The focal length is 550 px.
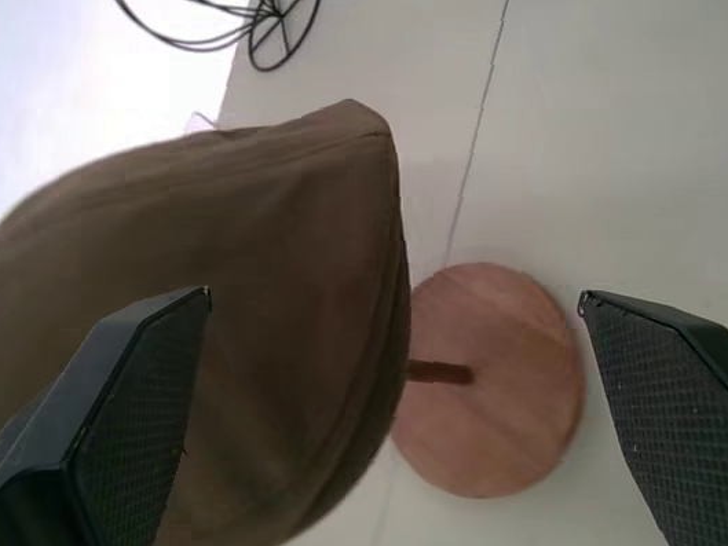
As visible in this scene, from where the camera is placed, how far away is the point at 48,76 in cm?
58.0

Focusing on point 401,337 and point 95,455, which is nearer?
point 95,455

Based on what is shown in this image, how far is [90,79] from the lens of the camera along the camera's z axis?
0.60 metres

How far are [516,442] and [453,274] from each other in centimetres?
10.9

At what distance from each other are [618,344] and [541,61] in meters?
0.31

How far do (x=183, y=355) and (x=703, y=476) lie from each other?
0.08 m

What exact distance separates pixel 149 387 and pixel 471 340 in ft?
0.91

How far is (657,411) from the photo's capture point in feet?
0.27

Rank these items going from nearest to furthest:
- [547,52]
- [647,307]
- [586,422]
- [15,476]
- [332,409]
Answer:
[15,476], [647,307], [332,409], [586,422], [547,52]

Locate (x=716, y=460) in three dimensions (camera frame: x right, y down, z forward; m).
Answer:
(0.044, 0.024, 0.070)

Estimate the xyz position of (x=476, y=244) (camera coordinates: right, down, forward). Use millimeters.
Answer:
(73, -19, 356)

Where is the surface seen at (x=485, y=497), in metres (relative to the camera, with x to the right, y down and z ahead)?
(0.068, 0.127, 0.310)

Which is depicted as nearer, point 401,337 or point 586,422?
point 401,337

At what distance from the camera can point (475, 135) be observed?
377 mm

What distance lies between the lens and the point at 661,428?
8.2 cm

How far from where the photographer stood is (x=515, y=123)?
356 millimetres

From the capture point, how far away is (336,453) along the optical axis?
0.410 feet

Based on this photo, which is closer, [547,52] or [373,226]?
[373,226]

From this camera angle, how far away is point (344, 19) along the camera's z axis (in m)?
0.52

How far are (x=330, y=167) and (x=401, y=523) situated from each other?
28.1cm

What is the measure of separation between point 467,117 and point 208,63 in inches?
16.65

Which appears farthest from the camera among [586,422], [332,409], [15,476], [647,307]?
[586,422]

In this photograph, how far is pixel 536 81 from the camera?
0.35 m
